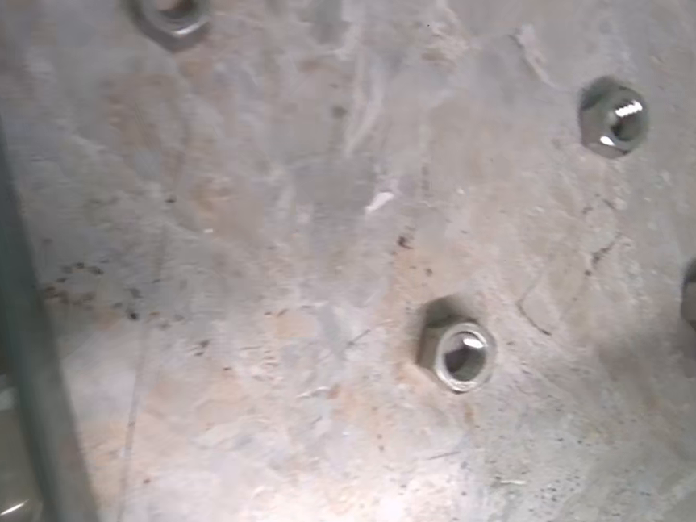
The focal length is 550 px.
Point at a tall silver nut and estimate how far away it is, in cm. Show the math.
Position in the image: (614, 111)
Endpoints: (581, 106), (646, 134)
Apparent size = √((646 - 581)² + (134 - 106)²) = 71 px
Real size ≈ 2.6 cm
Depth = focal length · real size / apparent size = 550 · 2.6 / 71 = 20.1 cm
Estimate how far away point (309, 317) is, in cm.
19.5
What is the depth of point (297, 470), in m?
0.198
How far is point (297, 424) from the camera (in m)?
0.197
